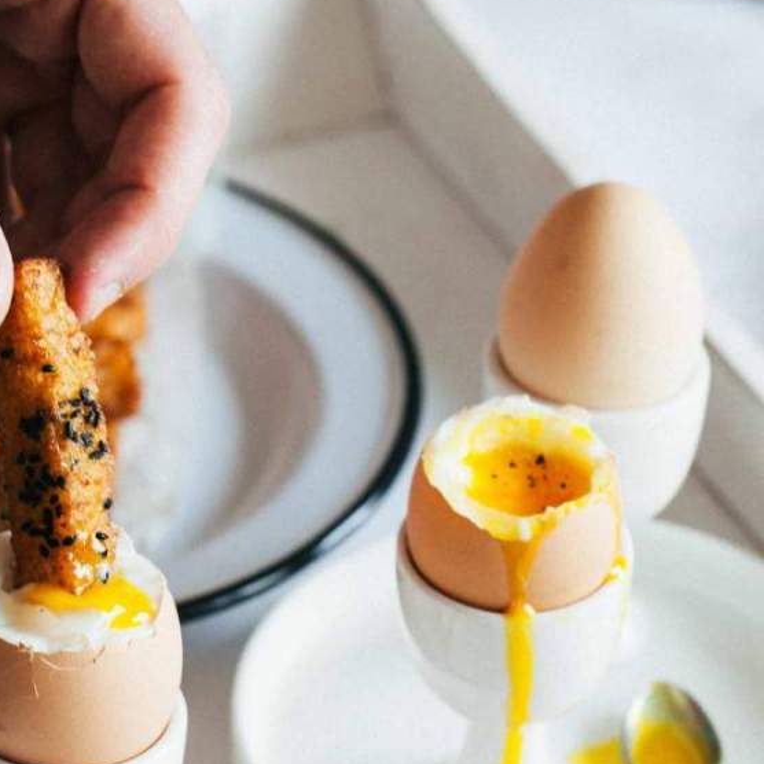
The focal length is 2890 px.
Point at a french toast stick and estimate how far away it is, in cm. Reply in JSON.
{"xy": [50, 433], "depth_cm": 56.0}
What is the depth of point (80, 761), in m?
0.552
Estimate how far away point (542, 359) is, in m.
0.664
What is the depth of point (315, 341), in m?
0.815
